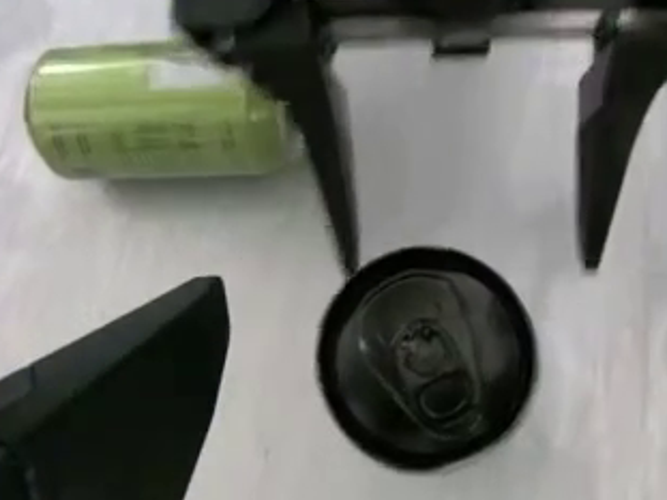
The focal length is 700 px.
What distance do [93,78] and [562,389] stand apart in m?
0.258

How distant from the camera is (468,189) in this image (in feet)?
1.151

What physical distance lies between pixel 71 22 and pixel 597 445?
37.4 cm

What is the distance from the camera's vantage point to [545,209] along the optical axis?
0.340 m

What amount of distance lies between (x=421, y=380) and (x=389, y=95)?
0.232m

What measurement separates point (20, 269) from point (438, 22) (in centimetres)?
27.3

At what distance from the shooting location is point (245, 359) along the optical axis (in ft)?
1.146

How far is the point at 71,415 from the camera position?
0.068 metres

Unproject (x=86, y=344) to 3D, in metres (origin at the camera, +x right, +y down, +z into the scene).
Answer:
(-0.028, 0.011, 0.083)

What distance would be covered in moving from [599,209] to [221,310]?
0.528 ft

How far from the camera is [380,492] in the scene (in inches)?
12.59

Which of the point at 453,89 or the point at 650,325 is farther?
the point at 453,89

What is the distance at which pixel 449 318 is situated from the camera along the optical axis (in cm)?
17.4

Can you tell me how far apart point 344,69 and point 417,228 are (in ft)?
0.335

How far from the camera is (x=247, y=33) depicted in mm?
214

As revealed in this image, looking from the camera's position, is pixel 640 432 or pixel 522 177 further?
pixel 522 177

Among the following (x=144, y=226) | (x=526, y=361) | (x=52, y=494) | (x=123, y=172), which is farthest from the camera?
(x=144, y=226)

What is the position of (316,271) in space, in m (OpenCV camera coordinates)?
(-0.008, 0.010, 0.355)

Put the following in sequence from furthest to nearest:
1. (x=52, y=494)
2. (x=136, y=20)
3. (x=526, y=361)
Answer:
(x=136, y=20) > (x=526, y=361) > (x=52, y=494)

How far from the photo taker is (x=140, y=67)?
320 mm

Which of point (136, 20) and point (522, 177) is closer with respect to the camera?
point (522, 177)

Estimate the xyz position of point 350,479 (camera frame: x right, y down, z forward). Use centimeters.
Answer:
(0.9, 10.4, 32.4)

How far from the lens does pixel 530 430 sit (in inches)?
12.38
